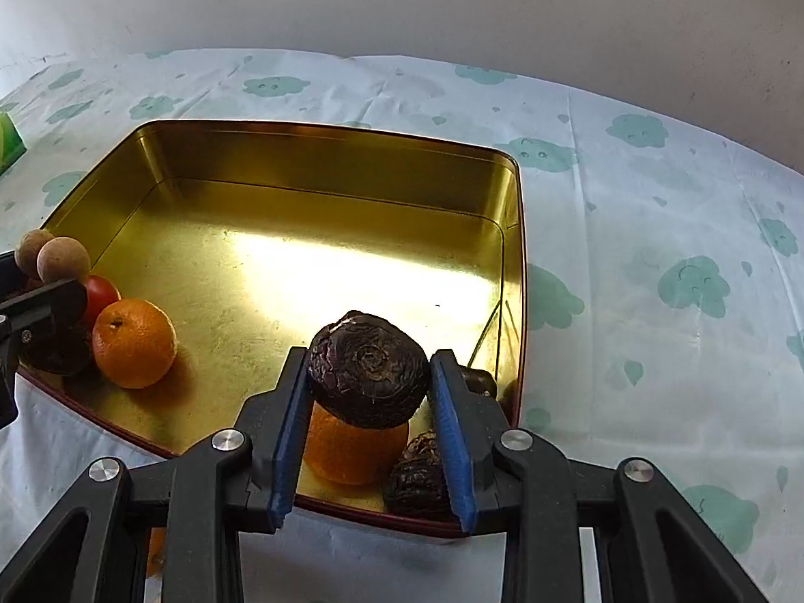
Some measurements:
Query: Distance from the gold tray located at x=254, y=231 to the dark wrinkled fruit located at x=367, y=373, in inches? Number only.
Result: 6.1
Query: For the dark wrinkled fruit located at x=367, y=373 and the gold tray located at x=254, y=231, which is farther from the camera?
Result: gold tray
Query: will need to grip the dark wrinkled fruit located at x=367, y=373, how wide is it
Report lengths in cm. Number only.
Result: 3.4
